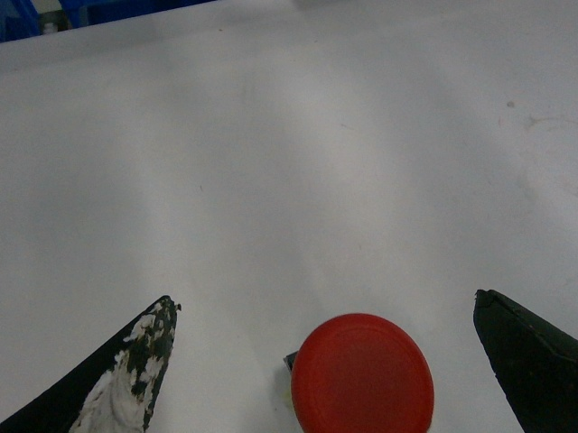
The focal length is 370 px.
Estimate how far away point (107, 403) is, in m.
0.070
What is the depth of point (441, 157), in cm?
21.8
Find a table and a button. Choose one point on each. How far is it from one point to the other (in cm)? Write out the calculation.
Table: at (289, 162), depth ≈ 21.0 cm
Button: at (361, 375), depth ≈ 9.3 cm
Offset across the image ≈ 7.8 cm
Depth offset = 21.0 − 9.3 = 11.7 cm
Straight-line distance = √(offset across the image² + depth offset²) = √(7.8² + 11.7²) = 14.1 cm
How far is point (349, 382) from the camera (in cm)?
9.2
